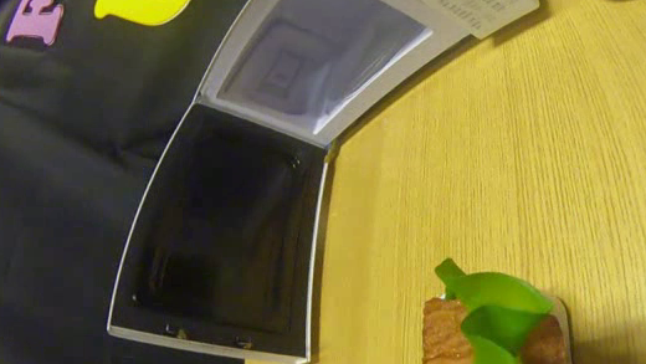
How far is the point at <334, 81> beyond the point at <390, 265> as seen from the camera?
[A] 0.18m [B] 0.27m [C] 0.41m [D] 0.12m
A
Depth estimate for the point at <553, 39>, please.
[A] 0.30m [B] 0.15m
A
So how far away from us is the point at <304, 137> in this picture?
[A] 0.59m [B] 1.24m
A
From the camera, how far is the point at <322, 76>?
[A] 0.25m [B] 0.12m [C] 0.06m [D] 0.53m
D
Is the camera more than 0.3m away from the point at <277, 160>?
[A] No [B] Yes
B
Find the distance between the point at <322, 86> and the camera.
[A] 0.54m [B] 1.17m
A
